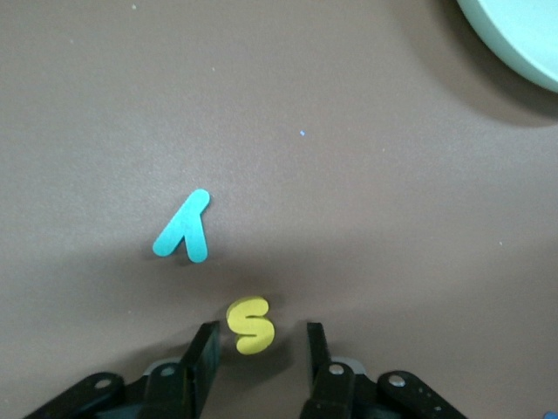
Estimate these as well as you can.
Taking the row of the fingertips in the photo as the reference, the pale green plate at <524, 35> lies above it.
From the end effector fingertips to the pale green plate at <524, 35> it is 22.4 cm.
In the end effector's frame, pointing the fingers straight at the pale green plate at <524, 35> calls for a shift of 15.0 cm to the right and 16.1 cm up.
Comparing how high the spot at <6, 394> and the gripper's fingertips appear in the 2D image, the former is lower.
